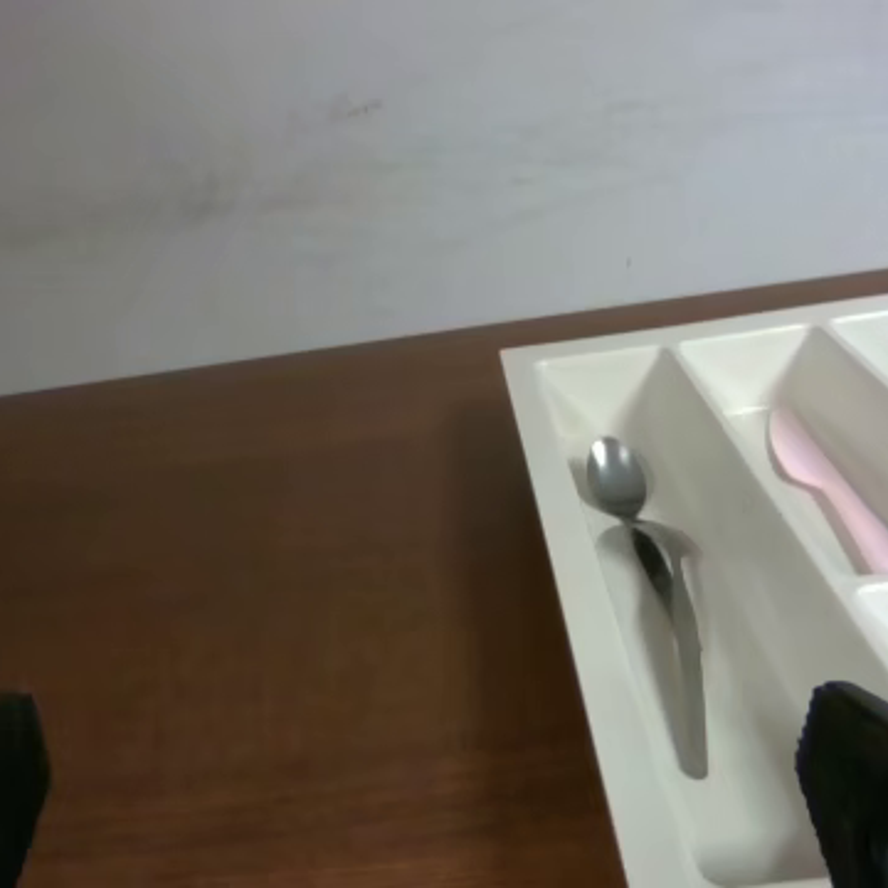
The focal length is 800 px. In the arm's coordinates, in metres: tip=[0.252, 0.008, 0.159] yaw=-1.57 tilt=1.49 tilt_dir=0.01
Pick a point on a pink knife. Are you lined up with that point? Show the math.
Pink knife: pixel (832, 494)
Where the gripper would land, going straight down: below the picture
Error right in the picture ≈ 0.173 m
Error up in the picture ≈ 0.251 m
Picture right, in the arm's axes = (cos(yaw), sin(yaw)) = (cos(-1.57), sin(-1.57)) = (0.001, -1.000)
Picture up, in the arm's axes = (-sin(yaw), cos(yaw)) = (1.000, 0.001)
Move = error right * picture right + error up * picture up = 0.173 * (0.001, -1.000) + 0.251 * (1.000, 0.001) = (0.251, -0.173) m
Target = tip + move = (0.252, 0.008) + (0.251, -0.173) = (0.503, -0.165) m
Length of the move = sqrt(0.251^2 + (-0.173)^2) = 0.305 m
Lined up (within 0.02 m)? 0.305 >= 0.02, so no
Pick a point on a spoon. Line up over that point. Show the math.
Spoon: pixel (659, 575)
Where the gripper would land, going straight down: below the picture
Error right in the picture ≈ 0.080 m
Error up in the picture ≈ 0.208 m
Picture right, in the arm's axes = (cos(yaw), sin(yaw)) = (cos(-1.57), sin(-1.57)) = (0.001, -1.000)
Picture up, in the arm's axes = (-sin(yaw), cos(yaw)) = (1.000, 0.001)
Move = error right * picture right + error up * picture up = 0.080 * (0.001, -1.000) + 0.208 * (1.000, 0.001) = (0.208, -0.080) m
Target = tip + move = (0.252, 0.008) + (0.208, -0.080) = (0.460, -0.072) m
Length of the move = sqrt(0.208^2 + (-0.080)^2) = 0.223 m
Lined up before the move (within 0.02 m)? 0.223 >= 0.02, so no
